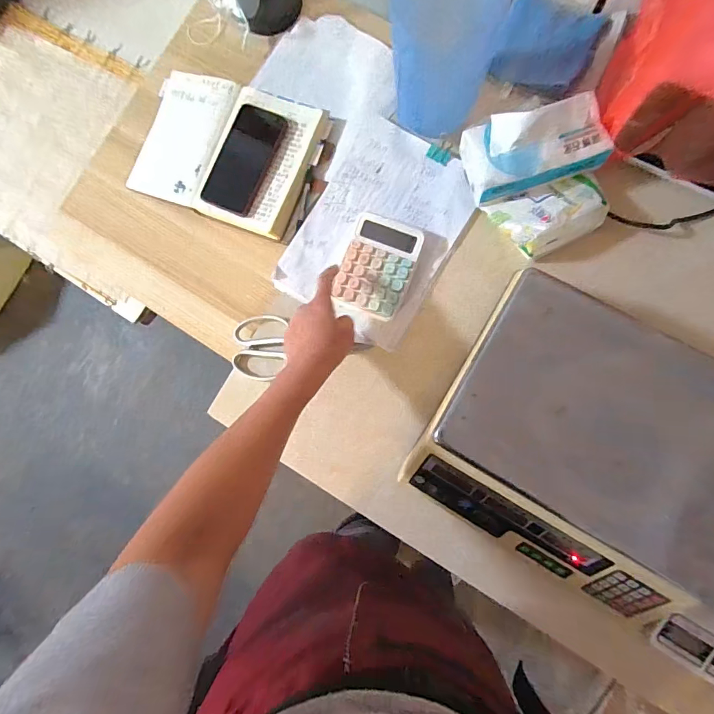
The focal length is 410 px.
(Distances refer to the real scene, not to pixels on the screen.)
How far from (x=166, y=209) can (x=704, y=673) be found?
3.169 feet

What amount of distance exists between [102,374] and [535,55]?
1.480m

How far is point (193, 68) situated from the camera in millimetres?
697

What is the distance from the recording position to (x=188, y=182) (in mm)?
631

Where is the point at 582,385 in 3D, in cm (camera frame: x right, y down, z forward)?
(25.2, 3.2, 45.7)

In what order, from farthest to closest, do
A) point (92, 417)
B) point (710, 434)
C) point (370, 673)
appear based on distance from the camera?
point (92, 417) → point (710, 434) → point (370, 673)

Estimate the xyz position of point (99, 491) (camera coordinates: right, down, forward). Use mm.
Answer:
(-915, 478, 1457)

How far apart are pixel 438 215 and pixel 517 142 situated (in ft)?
0.441

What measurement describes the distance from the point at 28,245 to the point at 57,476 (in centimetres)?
85.3

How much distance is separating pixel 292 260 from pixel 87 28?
1.030 m

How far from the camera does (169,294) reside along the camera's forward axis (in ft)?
2.141

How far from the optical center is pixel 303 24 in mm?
675

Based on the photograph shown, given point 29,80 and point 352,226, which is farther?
point 29,80

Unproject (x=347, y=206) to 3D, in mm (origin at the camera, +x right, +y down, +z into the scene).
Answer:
(-14, -225, 613)

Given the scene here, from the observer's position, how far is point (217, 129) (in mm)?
626

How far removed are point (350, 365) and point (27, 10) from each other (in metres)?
1.387

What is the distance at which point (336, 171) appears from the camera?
2.031 feet

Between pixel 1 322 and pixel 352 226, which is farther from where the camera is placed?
pixel 1 322

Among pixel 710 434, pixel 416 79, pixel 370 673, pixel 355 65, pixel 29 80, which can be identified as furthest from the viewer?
pixel 29 80

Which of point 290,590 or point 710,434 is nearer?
point 710,434

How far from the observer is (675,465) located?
446 mm

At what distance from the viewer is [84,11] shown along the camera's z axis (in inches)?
41.60

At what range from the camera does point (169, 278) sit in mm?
654
